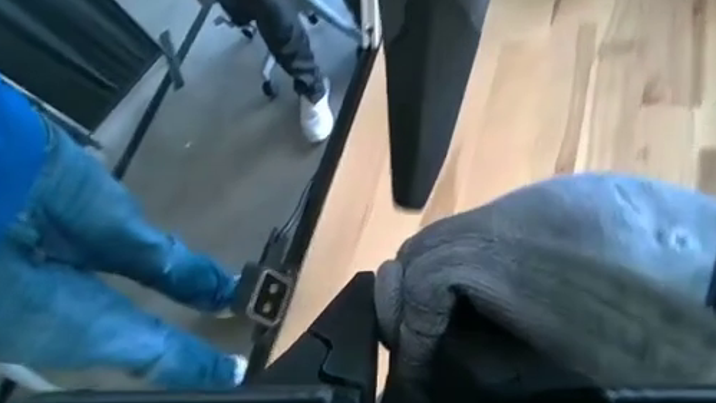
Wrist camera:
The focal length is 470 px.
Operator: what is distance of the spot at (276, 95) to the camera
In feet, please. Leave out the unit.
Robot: 6
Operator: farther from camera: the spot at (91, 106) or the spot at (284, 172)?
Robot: spot at (91, 106)
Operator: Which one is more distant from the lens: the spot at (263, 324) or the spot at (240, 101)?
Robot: spot at (240, 101)
